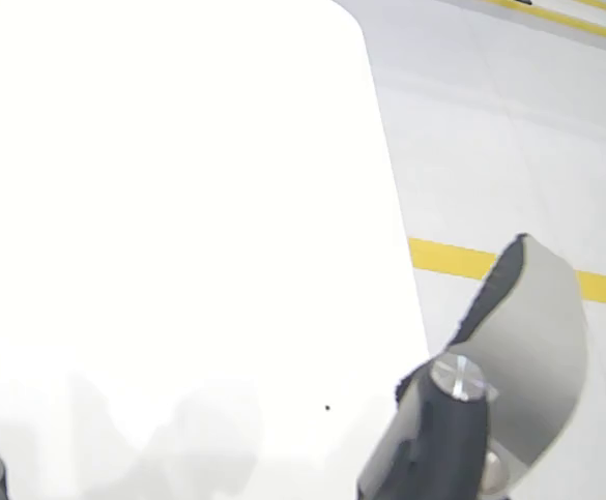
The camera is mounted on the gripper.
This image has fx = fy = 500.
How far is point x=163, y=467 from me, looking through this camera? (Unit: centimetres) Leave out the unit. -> 19.9
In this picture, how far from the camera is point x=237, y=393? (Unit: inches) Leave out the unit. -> 8.9
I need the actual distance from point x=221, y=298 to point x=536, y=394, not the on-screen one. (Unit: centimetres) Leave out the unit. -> 17.4
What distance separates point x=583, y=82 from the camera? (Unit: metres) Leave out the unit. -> 2.063
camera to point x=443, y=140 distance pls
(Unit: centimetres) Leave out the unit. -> 161.9
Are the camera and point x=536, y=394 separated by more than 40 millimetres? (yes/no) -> yes
